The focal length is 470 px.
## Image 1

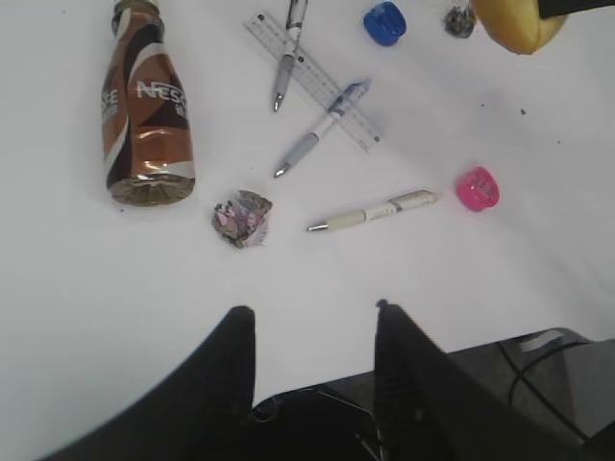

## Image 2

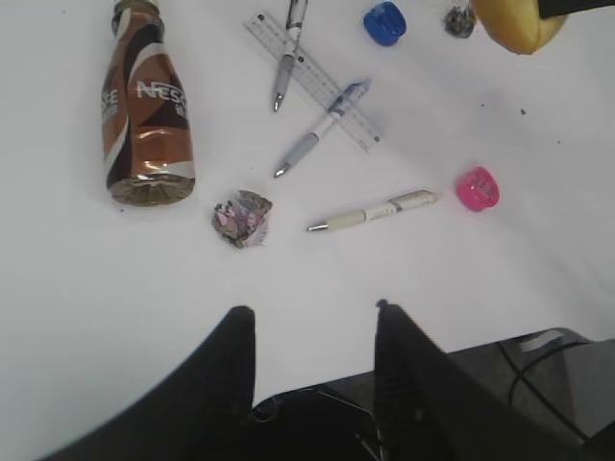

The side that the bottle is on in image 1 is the left.
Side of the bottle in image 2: left.
